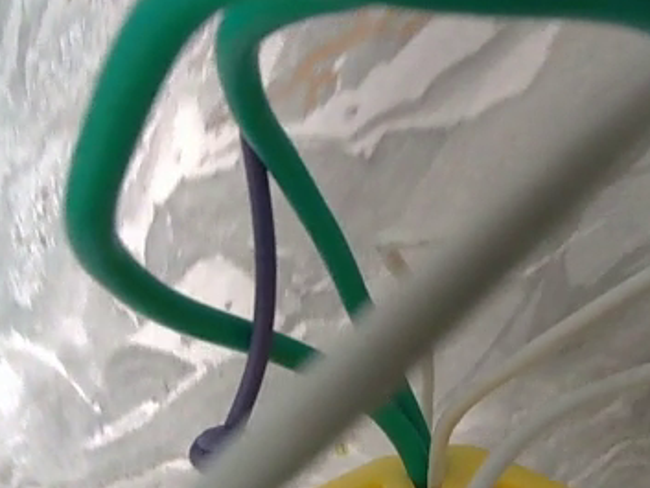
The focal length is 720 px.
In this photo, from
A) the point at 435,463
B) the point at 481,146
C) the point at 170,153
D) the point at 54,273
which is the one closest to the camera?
the point at 435,463

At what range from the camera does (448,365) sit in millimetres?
115

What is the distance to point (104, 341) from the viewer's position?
0.520 feet

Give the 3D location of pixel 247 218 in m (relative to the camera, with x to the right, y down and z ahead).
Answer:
(-0.014, -0.005, 0.133)

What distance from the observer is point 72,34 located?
15.1 centimetres

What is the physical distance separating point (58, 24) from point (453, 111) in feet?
0.29

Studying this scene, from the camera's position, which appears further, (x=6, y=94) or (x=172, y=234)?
(x=6, y=94)

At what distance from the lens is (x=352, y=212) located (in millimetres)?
121

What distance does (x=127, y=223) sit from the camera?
0.15 metres

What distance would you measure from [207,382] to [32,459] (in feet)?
0.20

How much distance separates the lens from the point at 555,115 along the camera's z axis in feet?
0.33

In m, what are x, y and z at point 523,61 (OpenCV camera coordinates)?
(0.029, -0.027, 0.101)

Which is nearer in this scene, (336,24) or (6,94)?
(336,24)

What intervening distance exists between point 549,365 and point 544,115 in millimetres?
37

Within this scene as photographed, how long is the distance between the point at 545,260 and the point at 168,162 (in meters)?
0.07

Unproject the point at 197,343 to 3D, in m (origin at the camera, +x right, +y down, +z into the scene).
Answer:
(-0.024, 0.019, 0.143)

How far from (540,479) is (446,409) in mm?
33

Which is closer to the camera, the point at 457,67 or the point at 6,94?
the point at 457,67

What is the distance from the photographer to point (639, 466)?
100mm

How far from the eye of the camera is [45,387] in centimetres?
17.1

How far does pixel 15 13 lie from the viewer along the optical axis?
159 millimetres

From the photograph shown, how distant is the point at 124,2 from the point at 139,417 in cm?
8.3

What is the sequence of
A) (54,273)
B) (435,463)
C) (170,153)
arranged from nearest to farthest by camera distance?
(435,463) < (170,153) < (54,273)
